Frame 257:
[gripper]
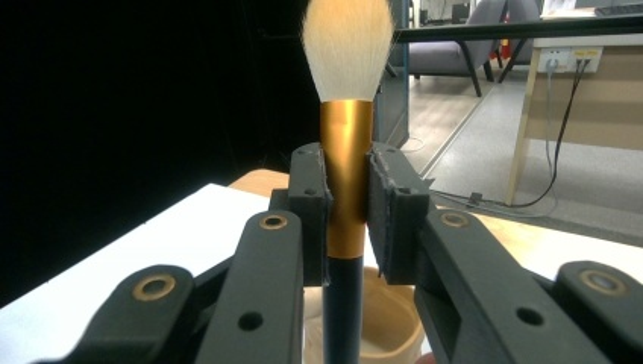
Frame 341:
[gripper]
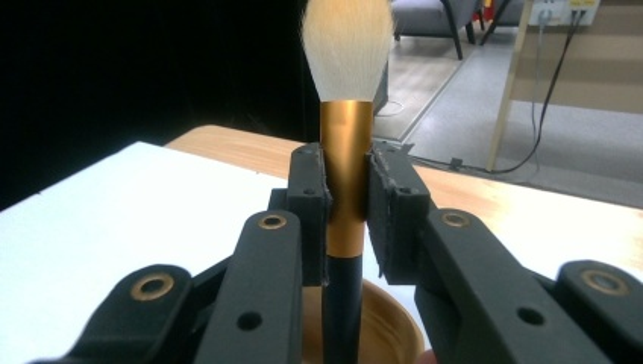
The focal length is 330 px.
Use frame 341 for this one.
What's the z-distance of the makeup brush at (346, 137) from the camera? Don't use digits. Nine centimetres
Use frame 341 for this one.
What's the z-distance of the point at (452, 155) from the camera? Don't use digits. One hundred seventy centimetres
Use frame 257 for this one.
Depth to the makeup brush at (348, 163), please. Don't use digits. Ten centimetres
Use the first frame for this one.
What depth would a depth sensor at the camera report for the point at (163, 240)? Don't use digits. Forty-three centimetres
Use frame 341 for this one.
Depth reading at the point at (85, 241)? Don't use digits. Twenty-eight centimetres
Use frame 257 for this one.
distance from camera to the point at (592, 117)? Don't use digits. One hundred nineteen centimetres
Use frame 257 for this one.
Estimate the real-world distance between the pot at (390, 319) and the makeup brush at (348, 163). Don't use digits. Eighteen centimetres
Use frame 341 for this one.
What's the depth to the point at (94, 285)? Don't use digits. Twenty-four centimetres
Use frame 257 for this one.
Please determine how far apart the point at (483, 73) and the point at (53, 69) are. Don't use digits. Three hundred seventy centimetres
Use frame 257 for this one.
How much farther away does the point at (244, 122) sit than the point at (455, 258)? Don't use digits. One hundred thirty-nine centimetres
